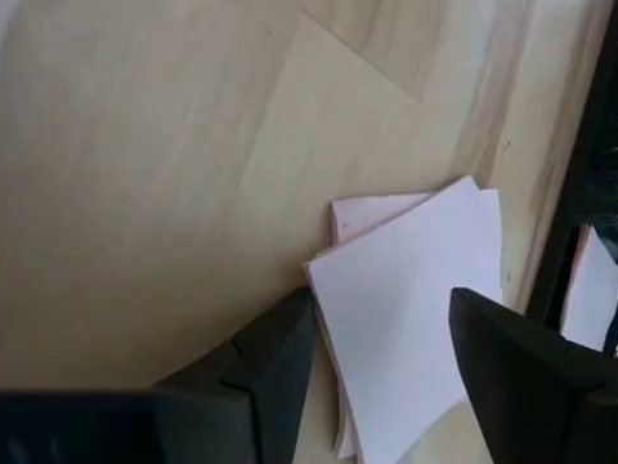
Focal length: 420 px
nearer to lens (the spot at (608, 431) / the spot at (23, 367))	spot at (608, 431)
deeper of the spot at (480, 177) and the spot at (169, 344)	spot at (480, 177)
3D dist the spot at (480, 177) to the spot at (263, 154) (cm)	8.5
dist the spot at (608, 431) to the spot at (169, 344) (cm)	7.5
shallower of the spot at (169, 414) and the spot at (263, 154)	spot at (169, 414)
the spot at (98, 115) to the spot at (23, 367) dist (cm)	4.4
